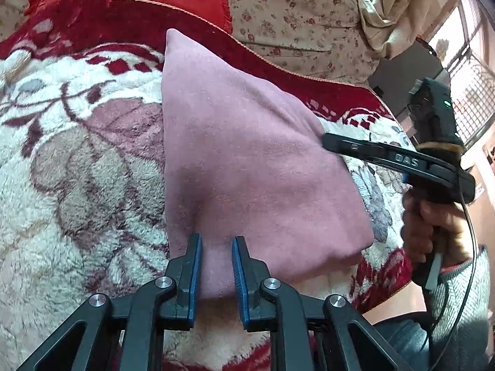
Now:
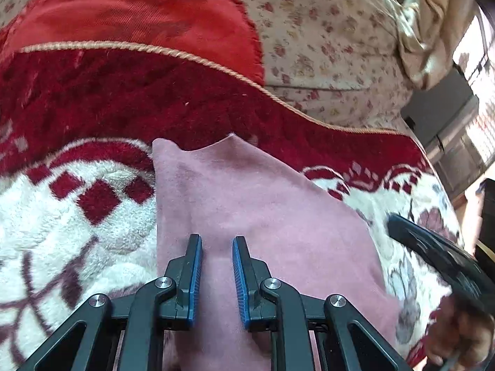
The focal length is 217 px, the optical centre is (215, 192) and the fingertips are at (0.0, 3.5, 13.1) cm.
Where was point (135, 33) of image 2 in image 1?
out of view
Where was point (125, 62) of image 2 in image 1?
[138, 7]
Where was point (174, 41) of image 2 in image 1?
[168, 0]
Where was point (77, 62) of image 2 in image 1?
[108, 5]
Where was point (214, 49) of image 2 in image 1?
[195, 8]
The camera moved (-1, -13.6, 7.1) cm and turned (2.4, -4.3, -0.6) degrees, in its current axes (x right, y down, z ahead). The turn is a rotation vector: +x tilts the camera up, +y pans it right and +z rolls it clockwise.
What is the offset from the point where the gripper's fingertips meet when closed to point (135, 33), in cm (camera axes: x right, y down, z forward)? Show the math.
Same point in image 1: out of view, so can't triangulate
Estimated depth ≈ 15.9 cm
Right of the camera ≈ -7.9 cm
Down from the camera ≈ -15.7 cm
Offset = (right, down, depth) - fingertips = (-7.9, -15.7, 15.9) - (0.0, 3.5, 13.1) = (-7.9, -19.2, 2.8) cm
Is that point where the fingertips would close? no
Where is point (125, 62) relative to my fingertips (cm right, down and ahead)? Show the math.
Same point in image 1: (138, 7)
Lens distortion: too large to triangulate
Estimated depth ≈ 14.9 cm
Right of the camera ≈ -7.7 cm
Down from the camera ≈ -11.1 cm
Offset = (right, down, depth) - fingertips = (-7.7, -11.1, 14.9) - (0.0, 3.5, 13.1) = (-7.7, -14.6, 1.8) cm
Is that point where the fingertips would close? no
